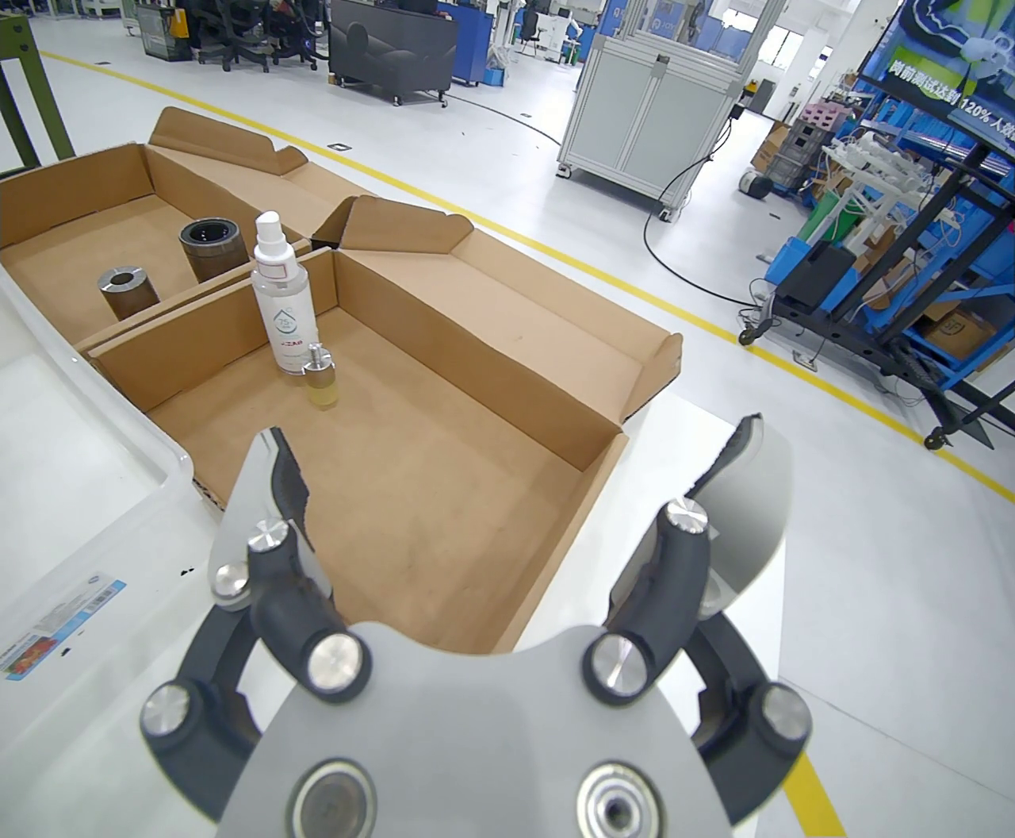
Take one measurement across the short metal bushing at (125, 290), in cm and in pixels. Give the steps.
Actual size ~ 3.9 cm
Edges: (106, 300), (149, 278)
Size in the image = sqrt((149 - 106)**2 + (300 - 278)**2) = 48 px
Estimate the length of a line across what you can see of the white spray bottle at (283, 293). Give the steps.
Actual size ~ 4.1 cm
Edges: (257, 301), (309, 286)
Size in the image = sqrt((309 - 257)**2 + (301 - 286)**2) = 54 px
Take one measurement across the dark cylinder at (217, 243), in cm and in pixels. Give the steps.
Actual size ~ 5.2 cm
Edges: (187, 257), (240, 233)
Size in the image = sqrt((240 - 187)**2 + (257 - 233)**2) = 58 px
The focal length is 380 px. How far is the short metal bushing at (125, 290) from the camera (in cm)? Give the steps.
Depth = focal length * actual size / size in the image = 380 * 3.9 / 48 = 30.9 cm
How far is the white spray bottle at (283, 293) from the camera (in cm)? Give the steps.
Depth = focal length * actual size / size in the image = 380 * 4.1 / 54 = 28.9 cm
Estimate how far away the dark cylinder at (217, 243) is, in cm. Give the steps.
Depth = focal length * actual size / size in the image = 380 * 5.2 / 58 = 34.1 cm
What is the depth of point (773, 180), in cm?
360.0
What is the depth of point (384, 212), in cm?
40.7
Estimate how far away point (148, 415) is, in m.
0.30
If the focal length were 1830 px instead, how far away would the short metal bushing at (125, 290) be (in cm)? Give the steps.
Depth = focal length * actual size / size in the image = 1830 * 3.9 / 48 = 148.7 cm
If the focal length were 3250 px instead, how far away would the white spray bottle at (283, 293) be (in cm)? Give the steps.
Depth = focal length * actual size / size in the image = 3250 * 4.1 / 54 = 246.8 cm
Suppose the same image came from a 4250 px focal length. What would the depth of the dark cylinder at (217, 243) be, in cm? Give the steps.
Depth = focal length * actual size / size in the image = 4250 * 5.2 / 58 = 381.0 cm
